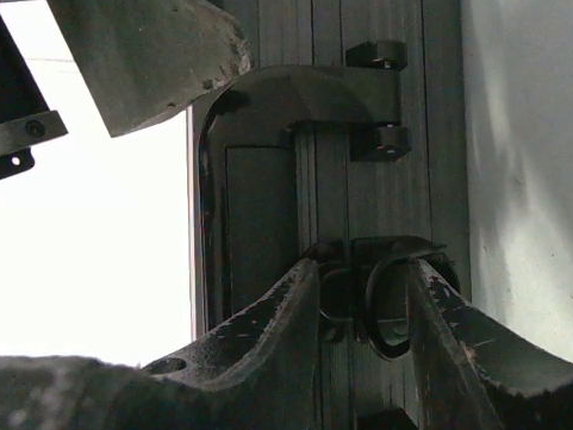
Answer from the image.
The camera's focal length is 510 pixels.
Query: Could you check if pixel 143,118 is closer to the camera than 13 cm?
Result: No.
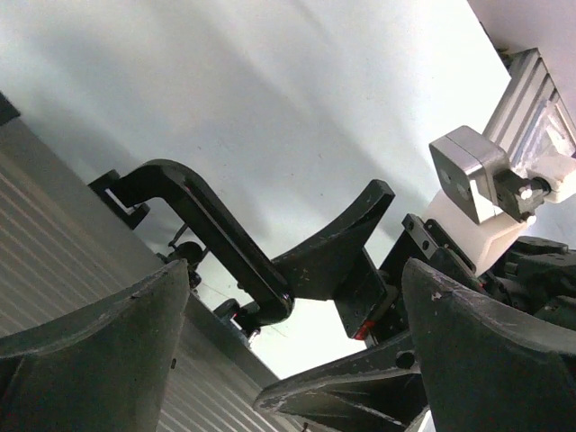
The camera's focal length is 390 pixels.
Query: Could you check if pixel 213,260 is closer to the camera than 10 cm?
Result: No.
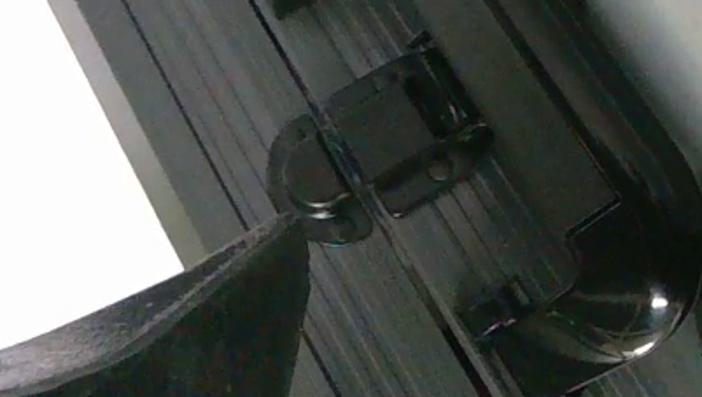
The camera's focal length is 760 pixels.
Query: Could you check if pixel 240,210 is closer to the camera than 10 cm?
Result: No.
